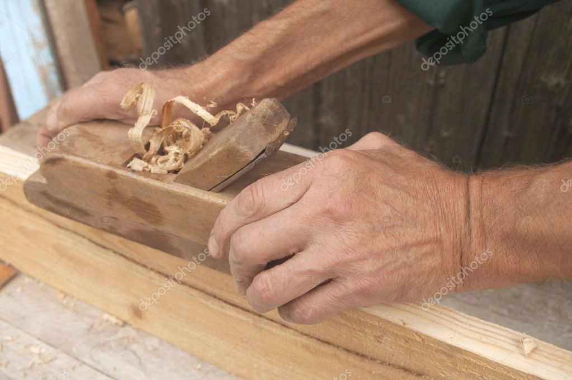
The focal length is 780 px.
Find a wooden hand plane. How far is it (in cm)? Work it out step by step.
Location: (159, 197)
Opposite edges: (28, 199), (301, 156)
Span in pixels = √((301 − 28)² + (199 − 156)²) = 276 px
Physical span ≈ 19.0 cm
Depth = focal length × physical span ÷ span in pixels = 780 × 19.0 ÷ 276 = 53.7 cm
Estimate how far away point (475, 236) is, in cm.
47.9
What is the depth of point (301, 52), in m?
0.667
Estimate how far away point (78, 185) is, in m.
0.563
